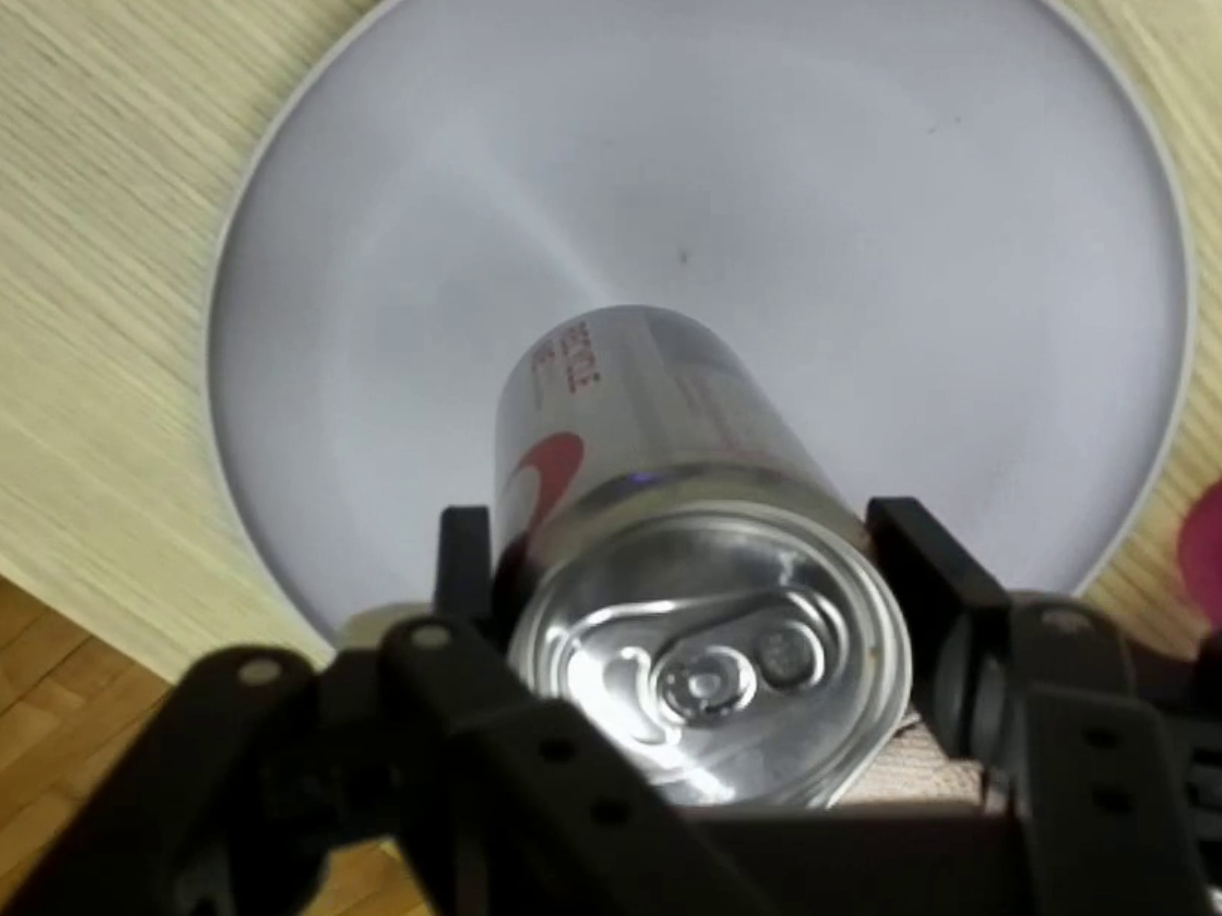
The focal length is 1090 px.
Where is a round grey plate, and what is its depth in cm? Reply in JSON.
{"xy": [766, 126], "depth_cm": 27.3}
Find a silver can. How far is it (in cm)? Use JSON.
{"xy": [700, 598], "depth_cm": 14.2}
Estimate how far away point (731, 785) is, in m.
0.15
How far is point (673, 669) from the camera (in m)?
0.14
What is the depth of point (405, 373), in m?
0.31
